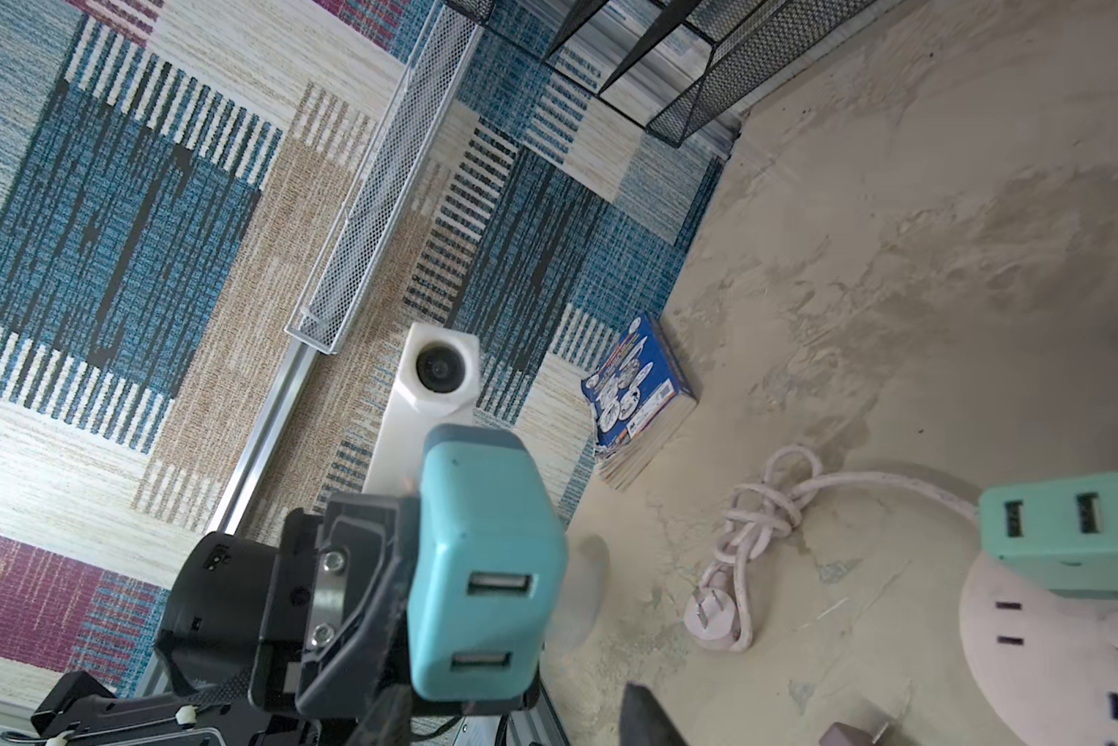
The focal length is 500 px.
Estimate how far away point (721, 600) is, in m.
0.341
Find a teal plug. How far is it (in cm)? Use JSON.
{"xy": [1097, 536], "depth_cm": 15.0}
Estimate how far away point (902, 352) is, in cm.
31.4
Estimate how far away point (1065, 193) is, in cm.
26.3
